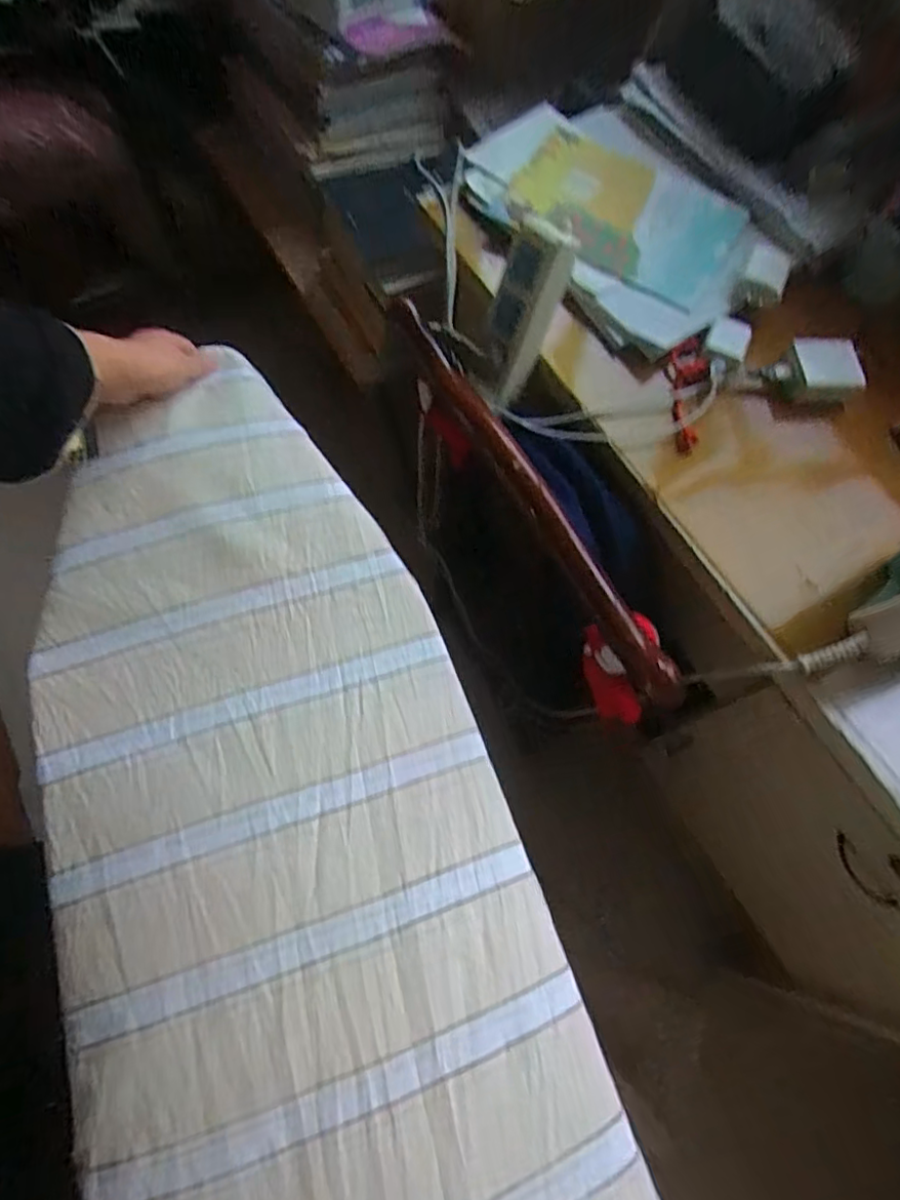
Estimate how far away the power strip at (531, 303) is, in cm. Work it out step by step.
Edge pixels: (553, 226), (493, 407)
Real size ≈ 17.0 cm
Size in pixels = √((553 - 493)² + (407 - 226)²) = 191 px
Focal length ≈ 610 px
Distance = focal length × real size / size in pixels = 610 × 17.0 / 191 = 54.3 cm
